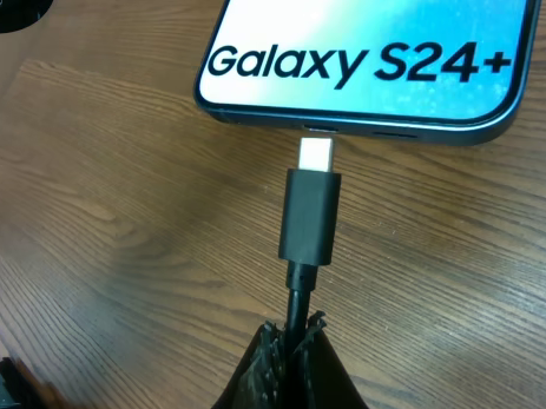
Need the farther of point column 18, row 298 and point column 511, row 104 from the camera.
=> point column 18, row 298
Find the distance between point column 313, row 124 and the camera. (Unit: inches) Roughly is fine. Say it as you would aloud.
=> three inches
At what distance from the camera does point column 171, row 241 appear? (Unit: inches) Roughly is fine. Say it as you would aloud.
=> sixteen inches
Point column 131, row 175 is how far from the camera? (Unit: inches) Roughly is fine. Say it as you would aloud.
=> eighteen inches
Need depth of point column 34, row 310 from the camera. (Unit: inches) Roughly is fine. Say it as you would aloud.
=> nineteen inches
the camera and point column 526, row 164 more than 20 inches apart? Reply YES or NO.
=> NO
